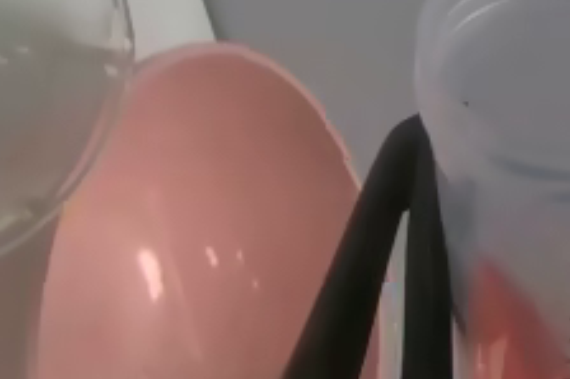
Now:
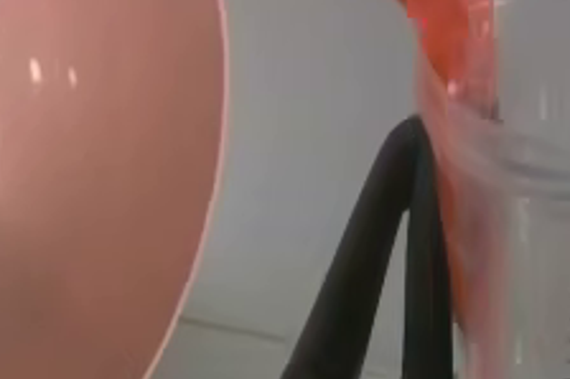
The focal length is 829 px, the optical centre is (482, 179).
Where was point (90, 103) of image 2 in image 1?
[262, 280]
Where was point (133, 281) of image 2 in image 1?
out of view
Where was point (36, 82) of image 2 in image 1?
[215, 267]
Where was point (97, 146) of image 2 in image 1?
[275, 316]
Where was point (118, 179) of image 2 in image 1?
[296, 342]
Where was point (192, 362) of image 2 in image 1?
out of view
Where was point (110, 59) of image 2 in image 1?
[271, 239]
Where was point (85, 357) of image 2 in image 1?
out of view
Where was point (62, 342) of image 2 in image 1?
out of view
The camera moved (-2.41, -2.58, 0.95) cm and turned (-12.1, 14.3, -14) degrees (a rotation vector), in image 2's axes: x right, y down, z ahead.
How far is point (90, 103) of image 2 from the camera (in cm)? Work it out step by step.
Same point in image 1: (262, 280)
Lens distortion: small
With the camera's turn undone = (262, 280) rotated by (12.1, -14.3, 14) degrees = (21, 16)
Shift in y = 16 - 103 = -87 px
Pixels from centre = 16 - 179 = -163 px
Depth = (focal length × move down - pixels from centre × move ahead) / shift = (829 × (-2.58) - (-163) × 0.95) / (-87) = (-2138.82 - (-154.85)) / (-87) = -1983.97 / (-87) = 22.8 cm
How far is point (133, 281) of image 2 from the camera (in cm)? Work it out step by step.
Same point in image 1: out of view, so can't triangulate
Depth ≈ 23.2 cm
